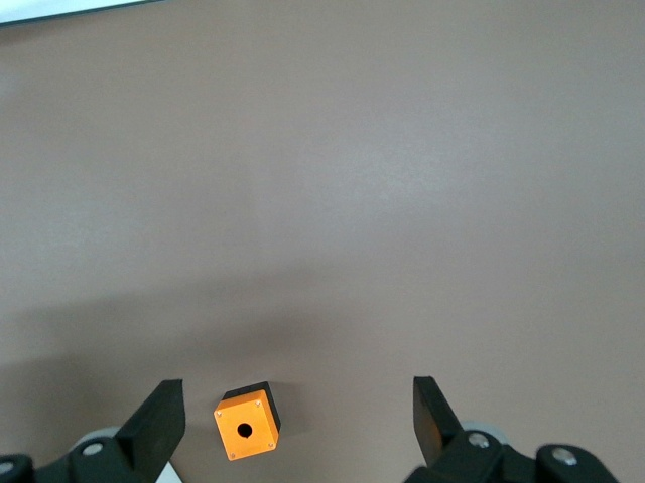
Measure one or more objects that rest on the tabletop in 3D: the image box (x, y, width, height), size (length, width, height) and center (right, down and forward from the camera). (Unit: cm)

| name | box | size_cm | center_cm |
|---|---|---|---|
| orange and black cube | [214, 381, 66, 80] | [8.4, 8.0, 6.2] | [-10.6, 26.3, 58.0] |

